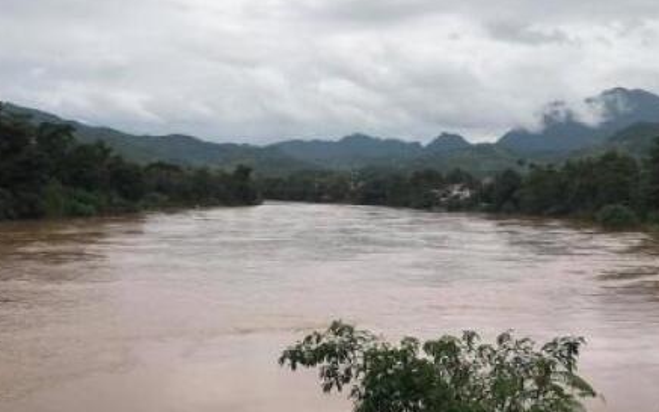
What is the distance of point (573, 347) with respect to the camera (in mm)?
5355

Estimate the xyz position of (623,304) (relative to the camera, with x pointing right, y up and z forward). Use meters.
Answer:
(7.85, -2.62, 23.06)

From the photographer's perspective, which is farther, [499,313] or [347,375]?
[499,313]

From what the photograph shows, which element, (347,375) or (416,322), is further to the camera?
(416,322)

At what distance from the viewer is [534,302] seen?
76.8 ft

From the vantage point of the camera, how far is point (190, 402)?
41.0 ft

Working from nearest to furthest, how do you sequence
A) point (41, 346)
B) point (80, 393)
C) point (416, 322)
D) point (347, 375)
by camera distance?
point (347, 375)
point (80, 393)
point (41, 346)
point (416, 322)

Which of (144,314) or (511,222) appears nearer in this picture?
(144,314)

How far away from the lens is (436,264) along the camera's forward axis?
32.4 metres

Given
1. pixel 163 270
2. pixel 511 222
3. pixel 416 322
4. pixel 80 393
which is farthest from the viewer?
pixel 511 222

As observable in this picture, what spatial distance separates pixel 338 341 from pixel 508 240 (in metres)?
41.5

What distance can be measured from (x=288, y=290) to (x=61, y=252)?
12.6m

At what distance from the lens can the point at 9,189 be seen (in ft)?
170

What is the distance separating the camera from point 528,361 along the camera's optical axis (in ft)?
17.9

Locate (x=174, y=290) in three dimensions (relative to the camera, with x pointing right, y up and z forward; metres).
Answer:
(-4.40, -2.39, 24.02)

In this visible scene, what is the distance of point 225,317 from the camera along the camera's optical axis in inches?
781

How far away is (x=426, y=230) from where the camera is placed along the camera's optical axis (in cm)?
5462

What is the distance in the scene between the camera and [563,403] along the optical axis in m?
4.85

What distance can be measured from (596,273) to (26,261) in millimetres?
19898

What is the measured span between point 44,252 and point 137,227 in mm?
17972

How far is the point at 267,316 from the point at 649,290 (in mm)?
12335

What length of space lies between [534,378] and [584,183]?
218 feet

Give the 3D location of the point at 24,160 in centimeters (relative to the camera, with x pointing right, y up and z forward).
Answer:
(-1886, 280, 5219)
